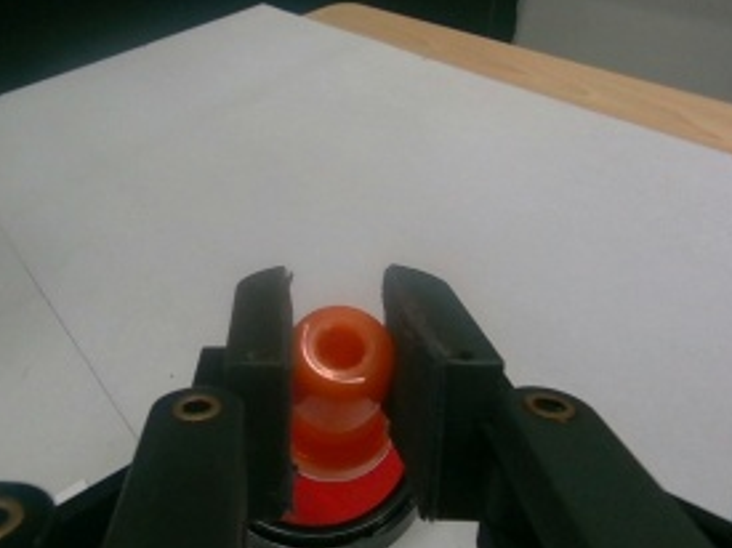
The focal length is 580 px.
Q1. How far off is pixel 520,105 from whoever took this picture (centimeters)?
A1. 35.7 cm

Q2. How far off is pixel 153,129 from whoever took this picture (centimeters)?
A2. 35.0 cm

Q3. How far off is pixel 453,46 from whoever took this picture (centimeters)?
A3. 47.2 cm

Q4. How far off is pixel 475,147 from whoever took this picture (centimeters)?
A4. 32.2 cm

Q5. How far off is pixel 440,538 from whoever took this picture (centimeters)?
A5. 16.4 cm

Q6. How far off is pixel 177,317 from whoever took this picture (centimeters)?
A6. 22.9 cm

